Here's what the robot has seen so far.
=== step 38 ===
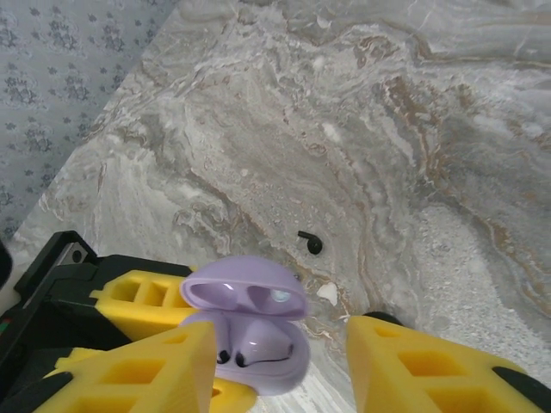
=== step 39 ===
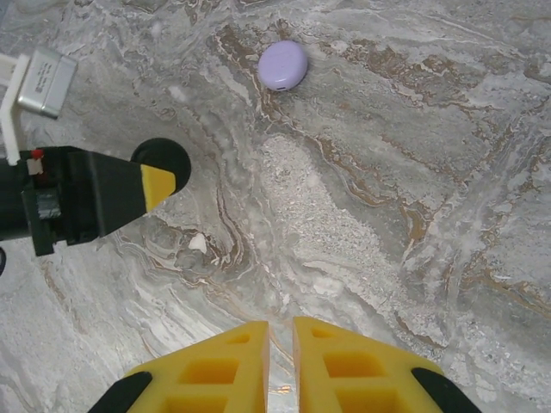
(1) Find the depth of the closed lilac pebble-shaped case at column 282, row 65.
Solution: 318 mm.
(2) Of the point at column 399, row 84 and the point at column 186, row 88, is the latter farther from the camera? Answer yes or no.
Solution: Yes.
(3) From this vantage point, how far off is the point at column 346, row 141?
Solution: 298 mm.
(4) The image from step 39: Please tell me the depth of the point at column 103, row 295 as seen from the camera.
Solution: 360 mm.
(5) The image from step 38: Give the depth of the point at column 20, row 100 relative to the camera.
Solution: 552 mm.
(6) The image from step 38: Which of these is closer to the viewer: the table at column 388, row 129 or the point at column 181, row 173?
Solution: The table at column 388, row 129.
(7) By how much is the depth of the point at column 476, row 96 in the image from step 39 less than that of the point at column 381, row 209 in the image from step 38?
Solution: 60 mm.
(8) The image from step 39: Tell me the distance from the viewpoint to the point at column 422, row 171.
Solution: 269 mm.
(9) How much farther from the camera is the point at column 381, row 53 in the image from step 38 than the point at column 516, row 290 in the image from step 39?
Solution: 169 mm.
